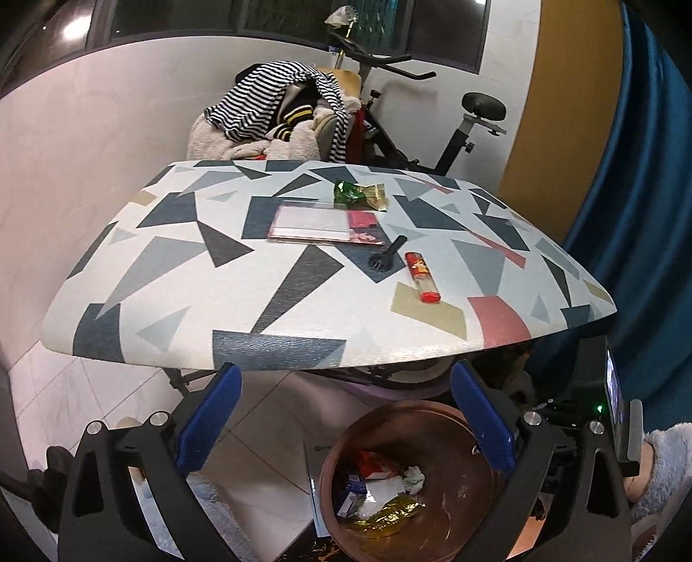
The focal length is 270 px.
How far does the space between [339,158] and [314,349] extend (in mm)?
818

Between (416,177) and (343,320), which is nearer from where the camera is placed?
(343,320)

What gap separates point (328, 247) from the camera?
1.111ft

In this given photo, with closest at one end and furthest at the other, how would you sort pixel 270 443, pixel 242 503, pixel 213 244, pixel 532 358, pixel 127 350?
pixel 127 350 → pixel 213 244 → pixel 242 503 → pixel 270 443 → pixel 532 358

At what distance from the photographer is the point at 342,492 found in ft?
1.186

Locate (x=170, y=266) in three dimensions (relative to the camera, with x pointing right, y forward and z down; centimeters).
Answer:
(-20.9, 27.0, -2.5)

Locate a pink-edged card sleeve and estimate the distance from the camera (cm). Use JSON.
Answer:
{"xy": [324, 225], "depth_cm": 36.8}

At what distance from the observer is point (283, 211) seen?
38.8 centimetres

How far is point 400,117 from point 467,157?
44.8cm

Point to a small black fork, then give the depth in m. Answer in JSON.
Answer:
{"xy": [386, 255], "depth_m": 0.340}

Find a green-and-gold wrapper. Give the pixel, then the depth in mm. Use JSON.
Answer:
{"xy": [359, 195], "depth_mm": 431}

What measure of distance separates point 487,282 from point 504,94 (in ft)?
4.161

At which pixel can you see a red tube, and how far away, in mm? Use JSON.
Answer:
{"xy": [421, 273], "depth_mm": 307}

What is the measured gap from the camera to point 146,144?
0.727 metres

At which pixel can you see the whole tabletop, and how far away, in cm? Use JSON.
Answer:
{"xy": [164, 303], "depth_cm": 23.0}

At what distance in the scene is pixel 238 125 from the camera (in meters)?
0.788

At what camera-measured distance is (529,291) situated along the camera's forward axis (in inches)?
12.98

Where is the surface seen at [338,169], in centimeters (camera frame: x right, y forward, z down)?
(-1.4, 61.6, -29.3)

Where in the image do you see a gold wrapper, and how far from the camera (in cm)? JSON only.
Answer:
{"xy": [385, 512], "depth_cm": 34.2}

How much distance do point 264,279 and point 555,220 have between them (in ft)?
2.915

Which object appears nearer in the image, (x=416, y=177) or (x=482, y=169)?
(x=416, y=177)

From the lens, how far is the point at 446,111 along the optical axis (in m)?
1.122

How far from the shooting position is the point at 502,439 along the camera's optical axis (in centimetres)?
6.2
